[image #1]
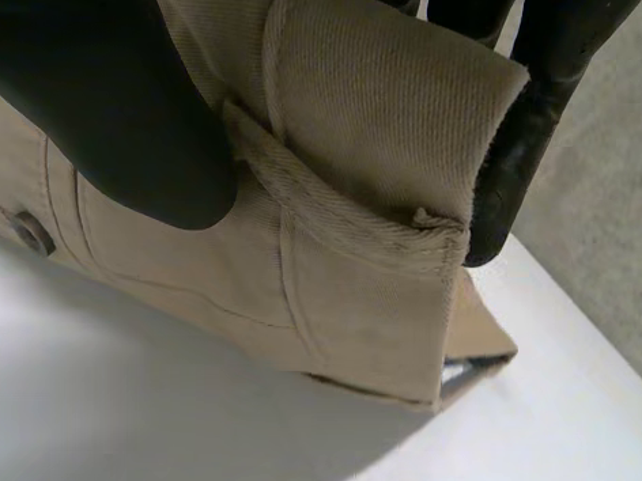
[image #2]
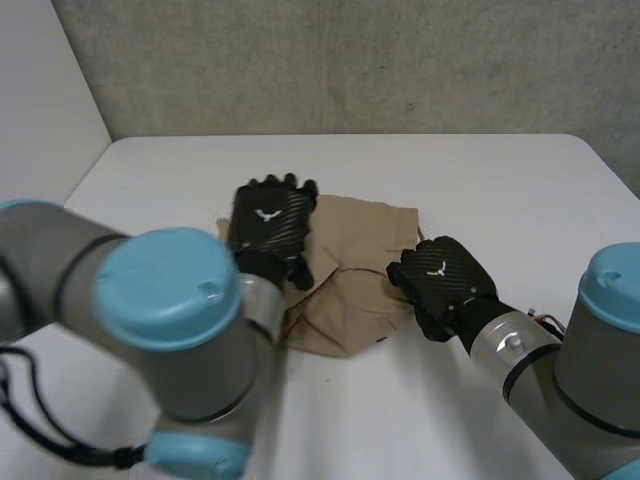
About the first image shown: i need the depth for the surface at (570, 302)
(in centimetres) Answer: Around 65.2 cm.
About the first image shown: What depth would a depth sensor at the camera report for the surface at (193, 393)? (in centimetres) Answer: Around 22.4 cm.
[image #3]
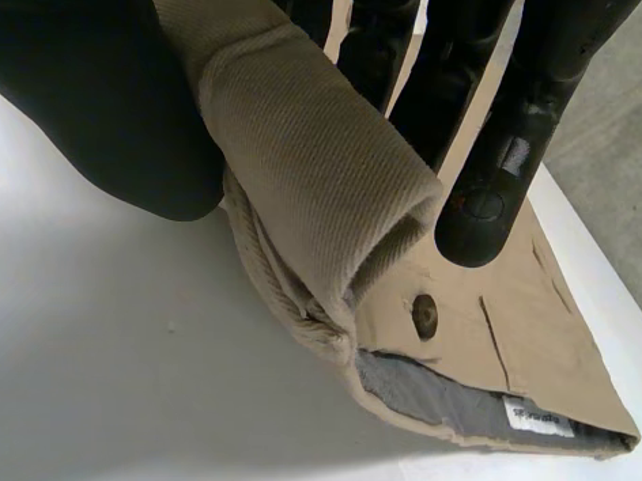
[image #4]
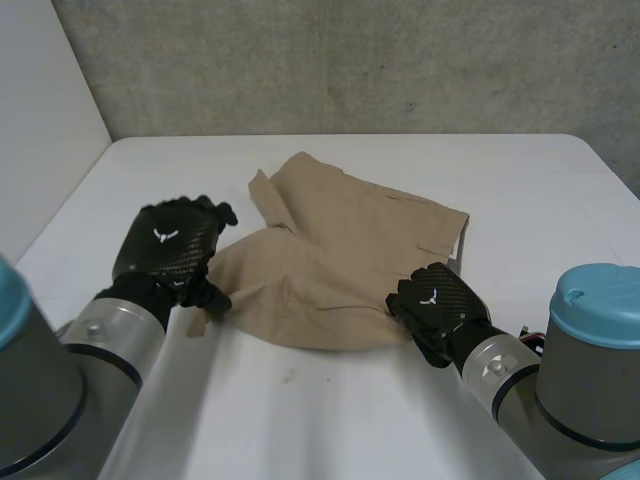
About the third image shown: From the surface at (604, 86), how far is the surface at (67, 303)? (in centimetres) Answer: Around 67.9 cm.
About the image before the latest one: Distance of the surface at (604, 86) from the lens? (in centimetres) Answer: Around 65.6 cm.
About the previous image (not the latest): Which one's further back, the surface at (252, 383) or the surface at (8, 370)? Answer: The surface at (252, 383).
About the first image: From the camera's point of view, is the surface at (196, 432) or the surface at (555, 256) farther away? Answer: The surface at (555, 256).
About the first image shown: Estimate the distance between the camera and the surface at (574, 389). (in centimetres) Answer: Around 49.9 cm.
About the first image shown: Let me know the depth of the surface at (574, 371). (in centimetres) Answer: Around 52.7 cm.
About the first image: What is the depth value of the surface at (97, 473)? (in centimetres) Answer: Around 17.6 cm.
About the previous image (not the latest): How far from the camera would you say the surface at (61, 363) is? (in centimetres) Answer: Around 15.6 cm.
